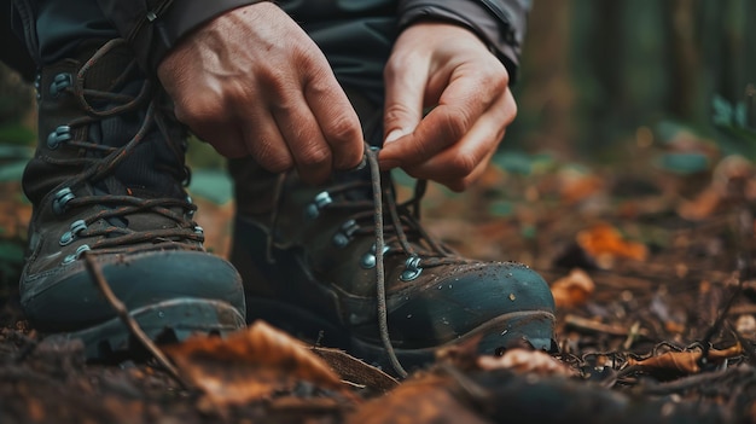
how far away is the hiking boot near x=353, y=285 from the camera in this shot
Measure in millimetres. 820 mm.
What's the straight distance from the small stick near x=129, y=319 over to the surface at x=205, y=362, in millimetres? 54 mm.
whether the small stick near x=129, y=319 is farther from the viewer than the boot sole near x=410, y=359 No.
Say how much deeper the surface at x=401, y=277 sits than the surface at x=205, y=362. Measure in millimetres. 180 mm.
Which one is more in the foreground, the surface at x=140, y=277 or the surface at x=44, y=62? The surface at x=140, y=277.
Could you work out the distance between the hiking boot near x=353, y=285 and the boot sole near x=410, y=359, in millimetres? 74 mm.
